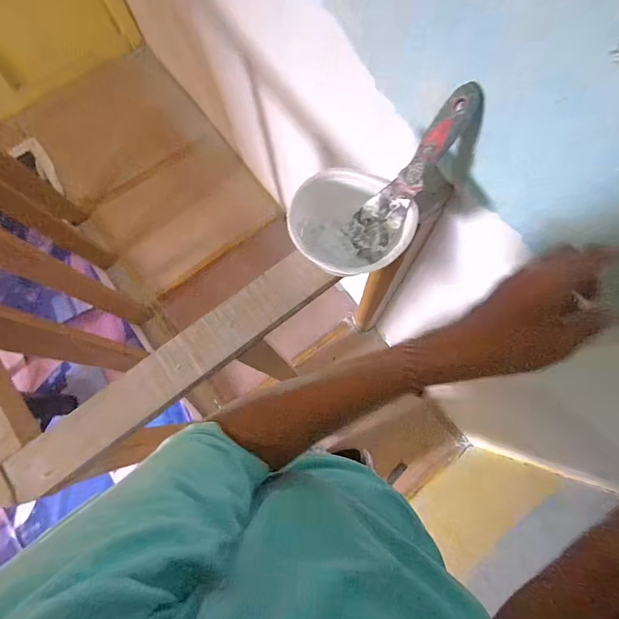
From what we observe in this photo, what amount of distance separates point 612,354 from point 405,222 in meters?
0.401

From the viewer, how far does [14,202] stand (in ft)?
4.294

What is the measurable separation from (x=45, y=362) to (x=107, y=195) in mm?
734

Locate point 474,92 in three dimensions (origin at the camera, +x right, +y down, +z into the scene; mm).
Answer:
(164, -215, 362)

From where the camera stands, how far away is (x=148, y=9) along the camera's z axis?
1.641 m

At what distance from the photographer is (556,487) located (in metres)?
0.698

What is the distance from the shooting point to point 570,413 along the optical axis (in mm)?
664

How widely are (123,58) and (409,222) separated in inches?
82.22

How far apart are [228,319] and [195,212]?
1349 millimetres

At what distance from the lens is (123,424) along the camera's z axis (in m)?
0.435

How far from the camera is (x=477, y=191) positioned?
1.506ft

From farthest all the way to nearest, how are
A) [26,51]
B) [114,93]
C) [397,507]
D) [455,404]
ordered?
[114,93] → [26,51] → [455,404] → [397,507]

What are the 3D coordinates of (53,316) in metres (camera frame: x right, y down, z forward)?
(-0.970, 0.027, 1.380)

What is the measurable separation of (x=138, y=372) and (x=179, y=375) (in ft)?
0.172

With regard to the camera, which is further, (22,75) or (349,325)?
(22,75)

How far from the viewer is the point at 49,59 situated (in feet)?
5.538

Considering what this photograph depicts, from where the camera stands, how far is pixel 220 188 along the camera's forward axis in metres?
1.718

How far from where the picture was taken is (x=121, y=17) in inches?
66.29

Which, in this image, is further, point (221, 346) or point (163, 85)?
point (163, 85)

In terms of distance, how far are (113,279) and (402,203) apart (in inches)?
53.16

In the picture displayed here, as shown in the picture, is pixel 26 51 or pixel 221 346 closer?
pixel 221 346

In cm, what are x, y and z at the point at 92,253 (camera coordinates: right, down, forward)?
(-86.4, -22.4, 145.3)

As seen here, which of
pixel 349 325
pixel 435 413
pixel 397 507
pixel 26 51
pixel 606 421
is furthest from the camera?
pixel 26 51
